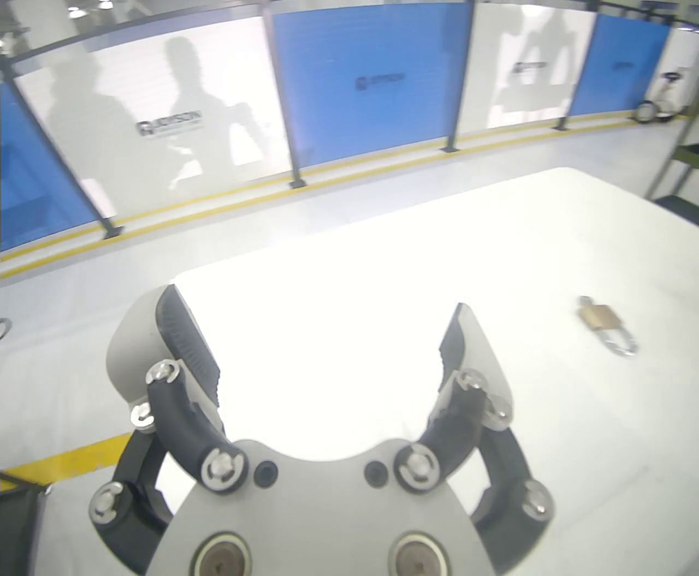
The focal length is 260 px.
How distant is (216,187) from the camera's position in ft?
6.435

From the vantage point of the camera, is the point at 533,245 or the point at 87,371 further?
the point at 87,371

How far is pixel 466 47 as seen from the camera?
1.851 m

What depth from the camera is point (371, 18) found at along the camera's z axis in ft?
5.158

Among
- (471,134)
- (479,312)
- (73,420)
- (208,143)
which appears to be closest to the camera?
(479,312)

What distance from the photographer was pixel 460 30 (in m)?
1.760

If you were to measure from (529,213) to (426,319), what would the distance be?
369 mm

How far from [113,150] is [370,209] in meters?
1.723

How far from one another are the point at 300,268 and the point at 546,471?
1.308 ft

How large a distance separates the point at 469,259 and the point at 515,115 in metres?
2.972

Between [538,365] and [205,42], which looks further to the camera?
[205,42]

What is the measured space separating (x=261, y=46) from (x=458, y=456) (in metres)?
2.148

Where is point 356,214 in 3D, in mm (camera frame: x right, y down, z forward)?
(180, -529, 1792)

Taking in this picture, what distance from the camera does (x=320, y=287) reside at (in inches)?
16.49

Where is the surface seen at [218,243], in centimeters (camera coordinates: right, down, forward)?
(-73.2, -31.0, 169.1)

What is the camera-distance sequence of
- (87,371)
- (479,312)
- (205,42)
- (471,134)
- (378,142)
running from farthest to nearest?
(471,134) → (378,142) → (205,42) → (87,371) → (479,312)

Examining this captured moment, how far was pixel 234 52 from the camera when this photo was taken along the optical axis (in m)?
1.477

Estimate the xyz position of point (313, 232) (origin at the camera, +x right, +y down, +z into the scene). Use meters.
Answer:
(-0.111, -0.373, 1.668)

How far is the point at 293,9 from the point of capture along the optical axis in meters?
1.430

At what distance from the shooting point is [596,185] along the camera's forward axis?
1.844 feet

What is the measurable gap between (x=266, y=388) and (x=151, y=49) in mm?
2033

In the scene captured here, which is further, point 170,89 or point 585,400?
point 170,89

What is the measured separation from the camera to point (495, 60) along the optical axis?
197.4cm
